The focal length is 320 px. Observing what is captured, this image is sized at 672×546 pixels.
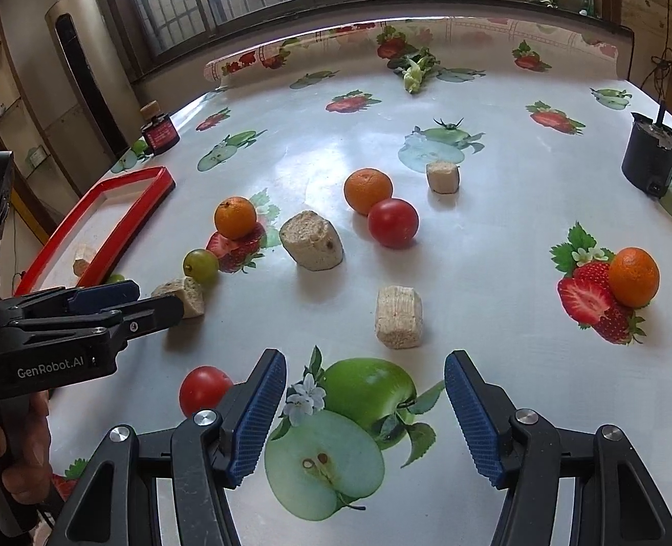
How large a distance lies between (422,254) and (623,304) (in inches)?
5.52

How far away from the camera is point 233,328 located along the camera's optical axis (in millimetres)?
196

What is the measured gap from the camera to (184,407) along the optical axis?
0.144m

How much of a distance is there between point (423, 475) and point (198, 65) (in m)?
2.034

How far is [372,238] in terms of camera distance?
0.216 m

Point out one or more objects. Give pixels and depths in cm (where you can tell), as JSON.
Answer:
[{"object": "table", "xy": [492, 262], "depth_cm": 18.0}, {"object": "black pot", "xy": [652, 161]}, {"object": "red tomato", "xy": [203, 389], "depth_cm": 14.3}]

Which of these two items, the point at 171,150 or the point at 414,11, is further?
the point at 414,11

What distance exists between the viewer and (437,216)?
0.216 metres

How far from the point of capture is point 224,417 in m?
0.079

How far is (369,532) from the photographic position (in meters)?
0.106

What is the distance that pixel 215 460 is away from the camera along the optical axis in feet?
0.214

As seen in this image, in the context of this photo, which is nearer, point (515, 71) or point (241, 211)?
point (241, 211)

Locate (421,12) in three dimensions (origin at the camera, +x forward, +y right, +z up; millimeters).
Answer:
(914, 317, 1061)

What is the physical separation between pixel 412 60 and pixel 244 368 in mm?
493

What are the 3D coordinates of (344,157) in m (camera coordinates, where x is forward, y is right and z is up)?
(0.293, 0.007, 0.113)

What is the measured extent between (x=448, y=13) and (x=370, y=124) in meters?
1.098

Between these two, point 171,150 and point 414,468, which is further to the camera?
point 171,150

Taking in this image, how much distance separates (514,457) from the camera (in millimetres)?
60
